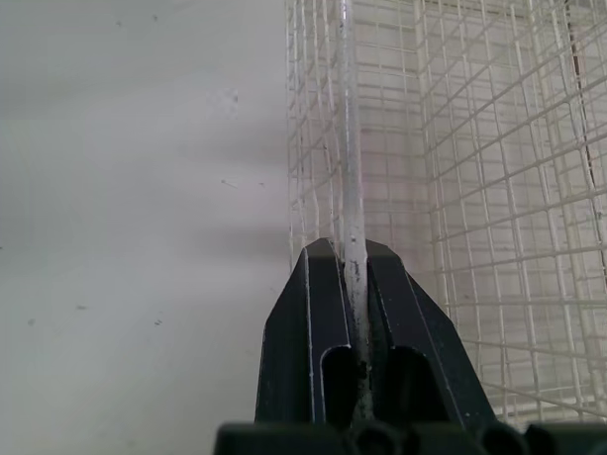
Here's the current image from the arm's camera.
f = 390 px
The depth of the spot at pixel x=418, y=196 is 165 millimeters.
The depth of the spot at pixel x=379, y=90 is 173 millimeters.
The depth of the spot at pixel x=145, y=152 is 142 millimeters.
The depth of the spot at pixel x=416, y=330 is 63 millimeters.
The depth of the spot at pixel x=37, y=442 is 117 millimeters.
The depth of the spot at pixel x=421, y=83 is 177 millimeters.
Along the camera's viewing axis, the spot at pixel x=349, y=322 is 65 millimeters out.
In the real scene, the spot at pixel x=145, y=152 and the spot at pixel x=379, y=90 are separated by 103 millimeters, point to point.
